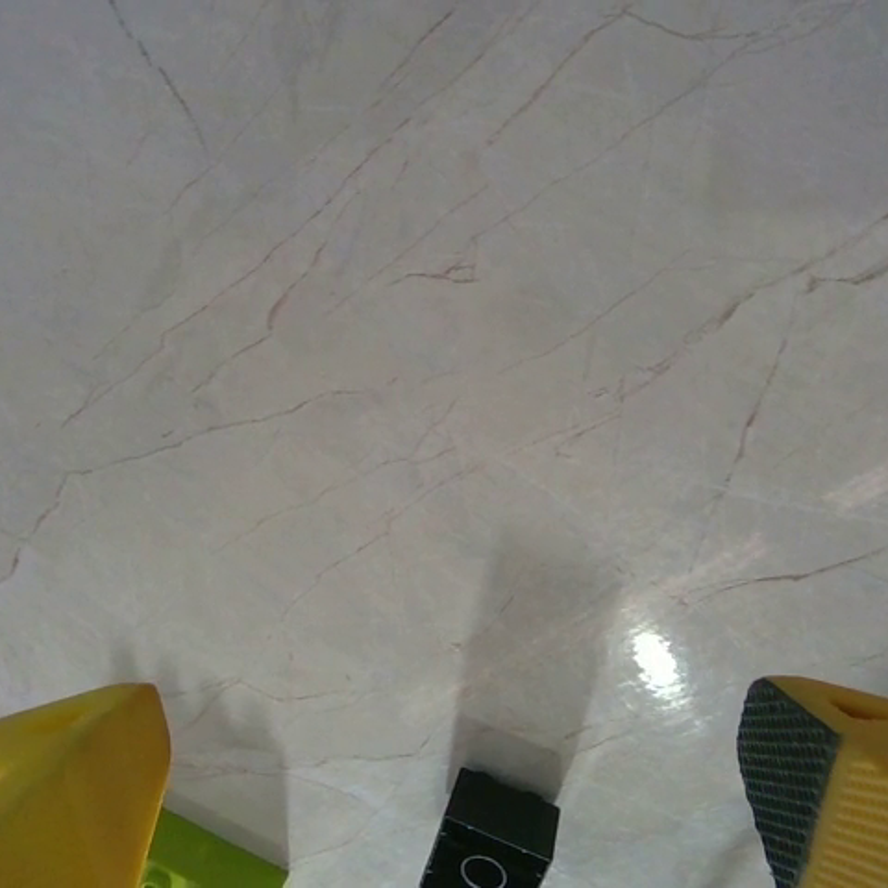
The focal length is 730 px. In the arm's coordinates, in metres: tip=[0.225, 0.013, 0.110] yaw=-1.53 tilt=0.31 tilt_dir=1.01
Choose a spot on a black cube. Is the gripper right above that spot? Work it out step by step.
Black cube: at (494, 842)
Where the gripper would land: (554, 474)
Gap right in the image ≈ -0.012 m
Gap up in the image ≈ -0.103 m
Image right, in the arm's axes = (cos(yaw), sin(yaw)) = (cos(-1.53), sin(-1.53)) = (0.041, -0.999)
Image up, in the arm's axes = (-sin(yaw), cos(yaw)) = (0.999, 0.041)
Move = gap right · image right + gap up · image up = -0.012 · (0.041, -0.999) + (-0.103) · (0.999, 0.041) = (-0.103, 0.008) m
Target = tip + move = (0.225, 0.013) + (-0.103, 0.008) = (0.122, 0.021) m
Length of the move = √((-0.103)² + 0.008²) = 0.103 m
Lined up (within 0.02 m)? 0.103 ≥ 0.02, so no
